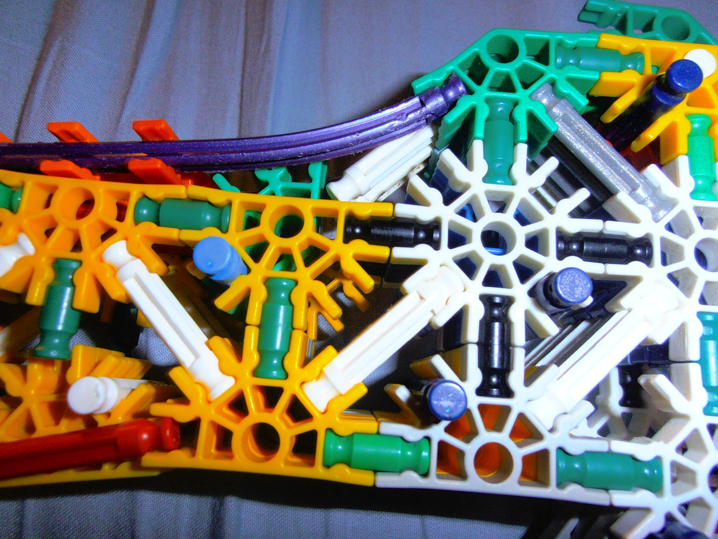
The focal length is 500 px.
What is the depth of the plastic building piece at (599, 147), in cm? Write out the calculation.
Endpoints: (534, 92), (662, 217)
Real size ≈ 3.4 cm
Apparent size = √((662 − 534)² + (217 − 92)²) = 179 px
Depth = focal length × real size ÷ apparent size = 500 × 3.4 ÷ 179 = 9.5 cm
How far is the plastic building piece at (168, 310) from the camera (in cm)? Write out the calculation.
Endpoints: (112, 245), (224, 391)
Real size ≈ 3.2 cm
Apparent size = √((224 − 112)² + (391 − 245)²) = 184 px
Depth = focal length × real size ÷ apparent size = 500 × 3.2 ÷ 184 = 8.7 cm
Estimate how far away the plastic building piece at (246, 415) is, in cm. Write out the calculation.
Endpoints: (149, 407), (378, 426)
Real size ≈ 3.9 cm
Apparent size = √((378 − 149)² + (426 − 407)²) = 230 px
Depth = focal length × real size ÷ apparent size = 500 × 3.9 ÷ 230 = 8.5 cm
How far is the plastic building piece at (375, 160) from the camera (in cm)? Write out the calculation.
Endpoints: (333, 198), (432, 125)
Real size ≈ 2.5 cm
Apparent size = √((432 − 333)² + (198 − 125)²) = 123 px
Depth = focal length × real size ÷ apparent size = 500 × 2.5 ÷ 123 = 10.2 cm
